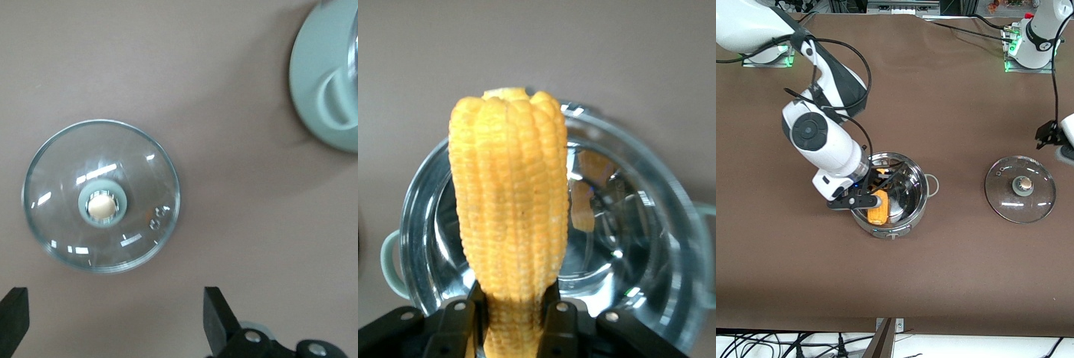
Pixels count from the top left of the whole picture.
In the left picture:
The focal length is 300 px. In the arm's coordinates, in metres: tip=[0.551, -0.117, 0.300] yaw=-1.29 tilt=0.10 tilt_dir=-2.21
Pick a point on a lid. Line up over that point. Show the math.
Lid: pixel (101, 195)
Where the gripper would land: (117, 193)
Gap right in the image ≈ -0.022 m
Gap up in the image ≈ 0.001 m
Image right, in the arm's axes = (cos(yaw), sin(yaw)) = (cos(-1.29), sin(-1.29)) = (0.277, -0.961)
Image up, in the arm's axes = (-sin(yaw), cos(yaw)) = (0.961, 0.277)
Move = gap right · image right + gap up · image up = -0.022 · (0.277, -0.961) + 0.001 · (0.961, 0.277) = (-0.005, 0.021) m
Target = tip + move = (0.551, -0.117) + (-0.005, 0.021) = (0.546, -0.096) m
Length of the move = √((-0.005)² + 0.021²) = 0.022 m
Already lined up (within 0.02 m)? 0.022 ≥ 0.02, so no
